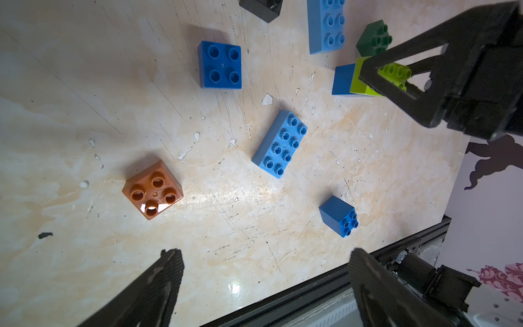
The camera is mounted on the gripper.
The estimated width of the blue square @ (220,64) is 3.3 centimetres.
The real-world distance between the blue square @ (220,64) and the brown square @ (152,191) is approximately 10.8 centimetres.
